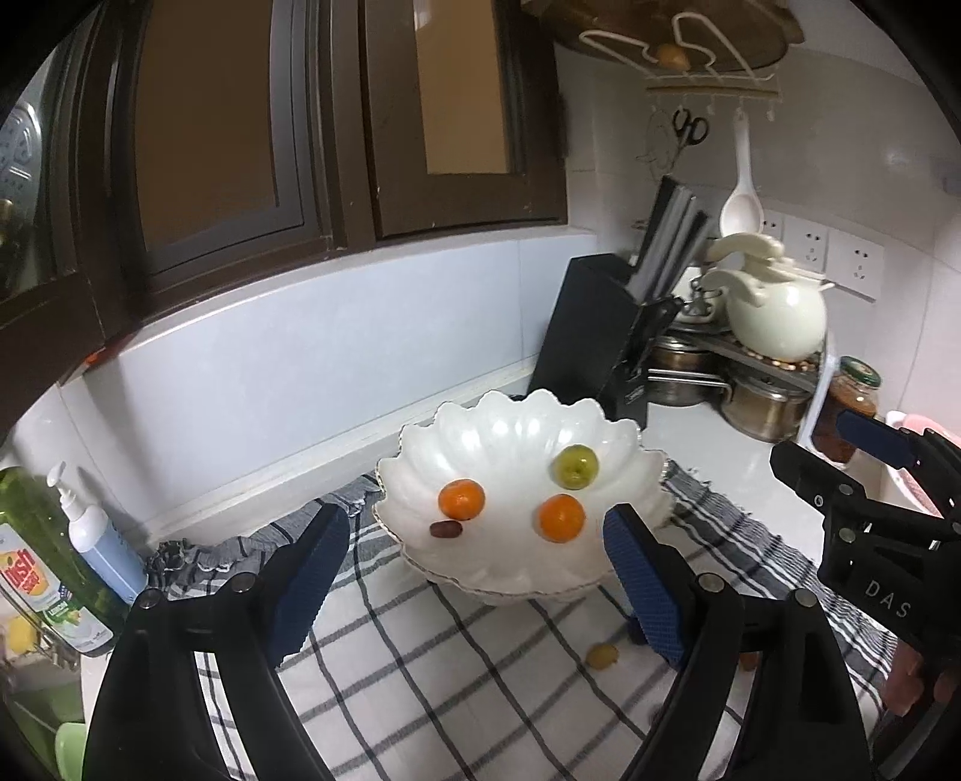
<question>Roughly where is the green plum relative to the camera, in centimetres? Use x forward, y right, z up for the axes and give x, y, z.</question>
<answer>37.4, 10.3, -6.1</answer>
<question>Provide the 3D position vector of the dark red date in the camera's frame, axes x forward, y right, z up, in centimetres.</question>
<answer>34.4, -3.1, -11.7</answer>
